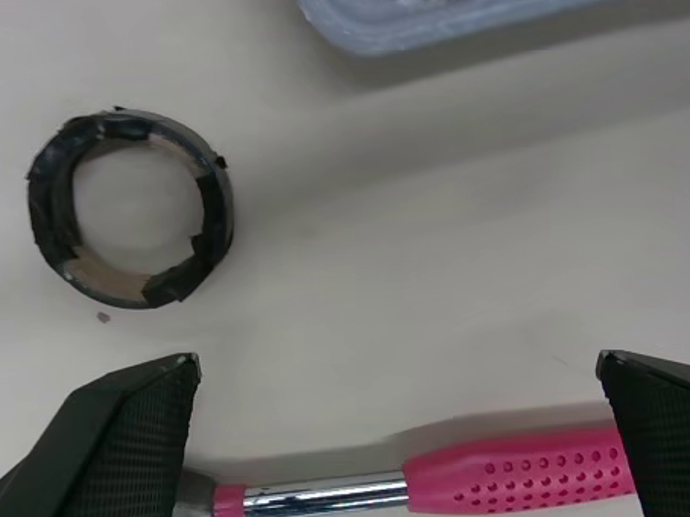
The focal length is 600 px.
Question: In this image, is the black tape roll near column 110, row 286 narrower than 10 centimeters? Yes or no?
Answer: Yes

Question: Any idea how far the hammer near column 515, row 473 is from the black tape roll near column 110, row 286? Measure in centimeters.
Answer: 11.6 centimeters

